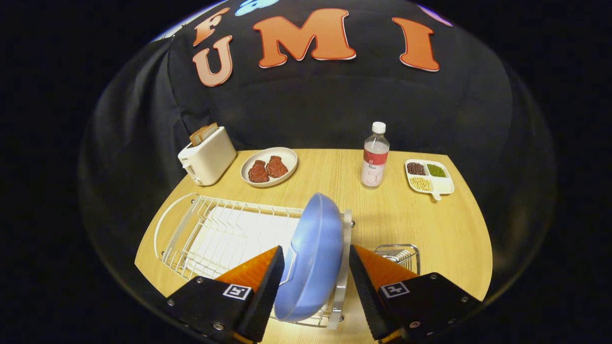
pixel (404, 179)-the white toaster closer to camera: pixel (404, 179)
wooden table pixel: (440, 235)
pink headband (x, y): no pink headband in this image
